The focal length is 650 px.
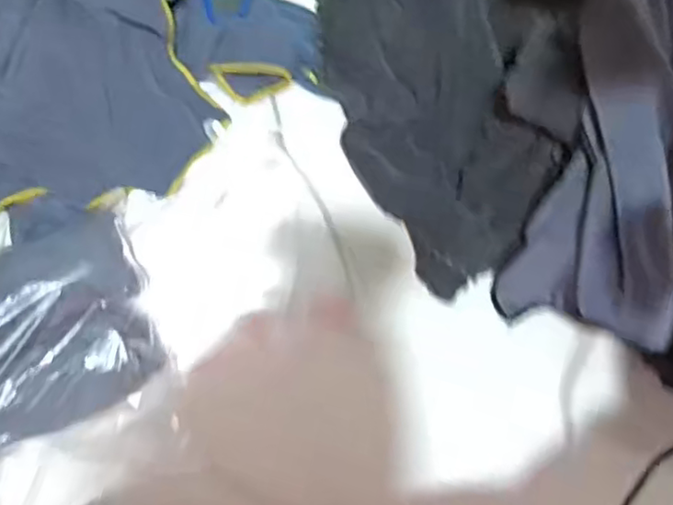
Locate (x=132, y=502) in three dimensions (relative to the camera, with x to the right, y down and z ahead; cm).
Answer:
(-15.7, 19.0, 49.5)

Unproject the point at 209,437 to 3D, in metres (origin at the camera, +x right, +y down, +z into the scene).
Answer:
(-0.101, 0.144, 0.511)

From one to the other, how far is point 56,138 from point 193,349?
21.3 centimetres

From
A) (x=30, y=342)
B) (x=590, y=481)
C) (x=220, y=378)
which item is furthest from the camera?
(x=590, y=481)

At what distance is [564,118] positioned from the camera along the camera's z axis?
48.1 cm

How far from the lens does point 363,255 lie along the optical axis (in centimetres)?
57.1

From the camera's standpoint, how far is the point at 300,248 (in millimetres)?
563

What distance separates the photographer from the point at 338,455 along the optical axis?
21.10 inches

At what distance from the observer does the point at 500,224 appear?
559mm

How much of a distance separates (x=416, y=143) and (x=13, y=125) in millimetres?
341

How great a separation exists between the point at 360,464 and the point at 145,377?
186 mm

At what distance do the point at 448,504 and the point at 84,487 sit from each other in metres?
0.292

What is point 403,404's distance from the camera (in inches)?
21.71

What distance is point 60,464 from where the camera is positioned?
19.81 inches

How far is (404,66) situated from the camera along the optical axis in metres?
0.561

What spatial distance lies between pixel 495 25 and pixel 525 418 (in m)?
0.326

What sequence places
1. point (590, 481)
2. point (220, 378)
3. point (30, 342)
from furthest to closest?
1. point (590, 481)
2. point (220, 378)
3. point (30, 342)

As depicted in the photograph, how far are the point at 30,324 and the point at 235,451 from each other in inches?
7.31

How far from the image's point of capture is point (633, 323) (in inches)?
18.79

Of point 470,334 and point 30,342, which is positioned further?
point 470,334

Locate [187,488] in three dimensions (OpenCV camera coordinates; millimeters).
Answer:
(-115, 179, 497)

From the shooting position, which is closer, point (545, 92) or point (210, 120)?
point (545, 92)
